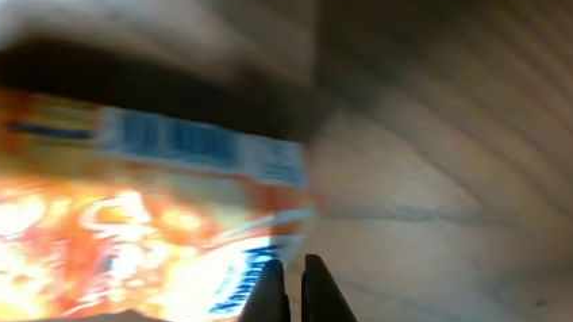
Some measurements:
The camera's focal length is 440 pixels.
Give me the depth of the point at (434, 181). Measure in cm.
13.8 centimetres

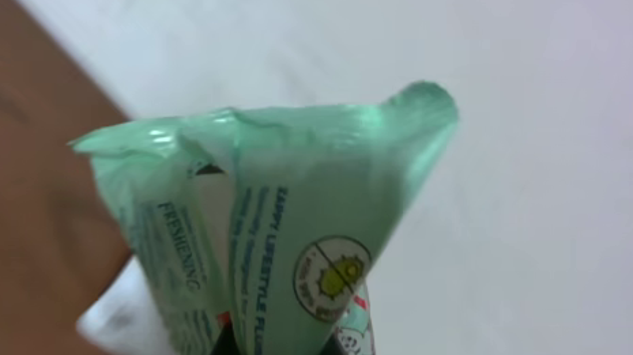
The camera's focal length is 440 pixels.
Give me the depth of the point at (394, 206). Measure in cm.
7.2 centimetres

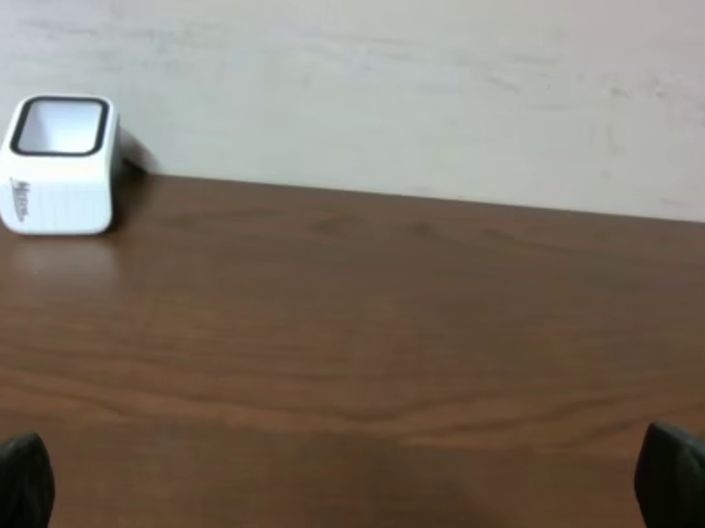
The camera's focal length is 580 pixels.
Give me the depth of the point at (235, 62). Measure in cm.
55.2 centimetres

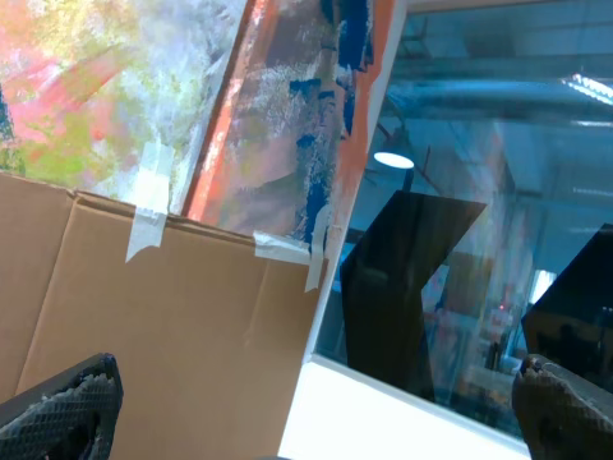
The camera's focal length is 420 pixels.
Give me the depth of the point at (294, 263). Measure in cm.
86.4 centimetres

